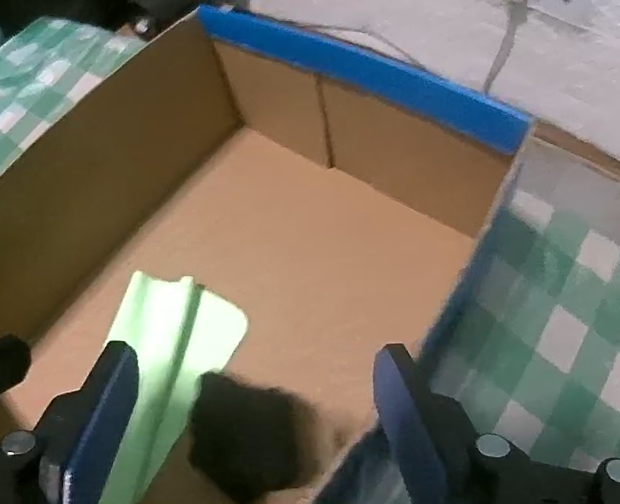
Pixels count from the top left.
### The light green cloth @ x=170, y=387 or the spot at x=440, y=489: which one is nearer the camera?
the spot at x=440, y=489

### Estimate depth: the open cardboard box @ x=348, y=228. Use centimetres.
30.6 centimetres

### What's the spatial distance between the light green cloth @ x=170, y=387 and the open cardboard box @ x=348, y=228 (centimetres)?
15.0 centimetres

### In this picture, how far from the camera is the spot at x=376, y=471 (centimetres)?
22.4 centimetres

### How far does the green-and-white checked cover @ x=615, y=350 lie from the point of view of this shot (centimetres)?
25.9 centimetres

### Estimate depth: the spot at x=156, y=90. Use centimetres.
28.2 centimetres

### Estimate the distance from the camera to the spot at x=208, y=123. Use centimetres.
33.4 centimetres

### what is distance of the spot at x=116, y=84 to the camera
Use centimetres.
25.6 centimetres

